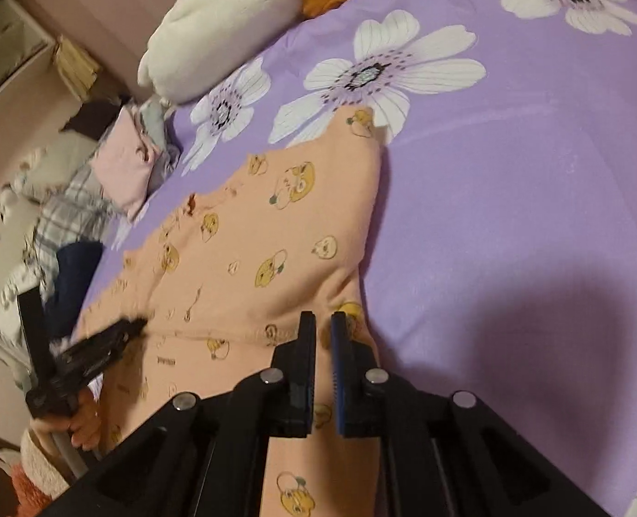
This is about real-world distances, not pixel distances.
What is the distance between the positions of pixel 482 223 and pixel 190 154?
1.725 ft

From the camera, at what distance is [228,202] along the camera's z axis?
0.807ft

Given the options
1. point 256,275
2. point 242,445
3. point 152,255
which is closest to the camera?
point 242,445

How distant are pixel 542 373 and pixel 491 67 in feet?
0.696

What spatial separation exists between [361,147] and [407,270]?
0.077 m

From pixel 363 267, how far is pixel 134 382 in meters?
0.248

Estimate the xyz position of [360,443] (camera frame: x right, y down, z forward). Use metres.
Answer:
(0.016, 0.073, 0.094)

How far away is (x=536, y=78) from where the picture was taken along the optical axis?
0.402ft

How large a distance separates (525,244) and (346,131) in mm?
119

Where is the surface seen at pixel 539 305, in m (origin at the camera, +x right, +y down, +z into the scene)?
(0.085, 0.019, 0.083)

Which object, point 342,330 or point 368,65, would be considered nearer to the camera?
point 342,330

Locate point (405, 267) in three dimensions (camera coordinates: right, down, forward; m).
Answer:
(0.040, 0.004, 0.128)

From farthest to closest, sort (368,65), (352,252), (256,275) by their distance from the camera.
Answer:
(368,65) → (256,275) → (352,252)

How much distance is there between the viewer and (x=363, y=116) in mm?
160

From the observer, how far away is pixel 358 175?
15.0cm

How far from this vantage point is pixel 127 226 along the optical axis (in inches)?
21.73

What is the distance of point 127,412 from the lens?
0.658ft

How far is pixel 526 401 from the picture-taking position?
7.0 centimetres

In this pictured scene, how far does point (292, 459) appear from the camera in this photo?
10.4 centimetres

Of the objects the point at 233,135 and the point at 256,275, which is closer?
the point at 256,275

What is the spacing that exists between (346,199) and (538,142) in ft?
0.379

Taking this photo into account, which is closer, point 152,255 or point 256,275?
point 256,275

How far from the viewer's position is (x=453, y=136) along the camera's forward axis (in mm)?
145
